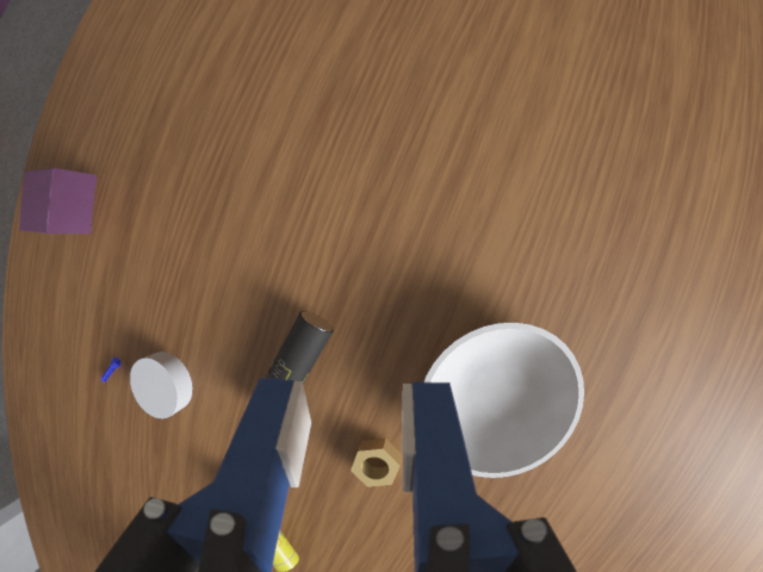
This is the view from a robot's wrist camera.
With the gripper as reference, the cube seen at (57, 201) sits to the left.
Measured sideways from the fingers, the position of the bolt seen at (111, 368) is twenty centimetres to the left.
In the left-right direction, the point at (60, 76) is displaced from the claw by twenty-nine centimetres to the left.
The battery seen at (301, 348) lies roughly ten centimetres from the fingertips.
